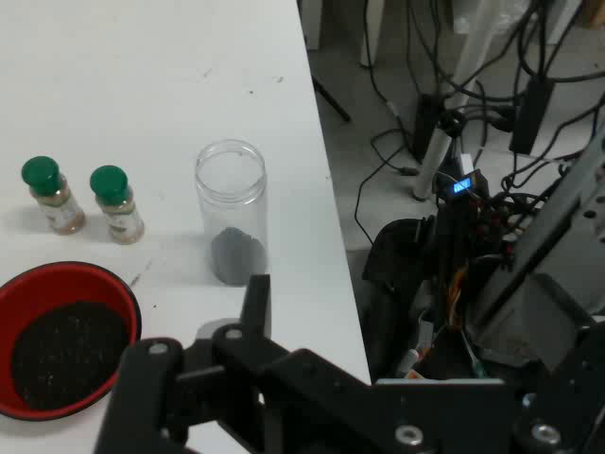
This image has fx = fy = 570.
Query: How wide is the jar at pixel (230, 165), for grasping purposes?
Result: ~2.3 in.
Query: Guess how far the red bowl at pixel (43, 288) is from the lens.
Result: ~22.9 in.
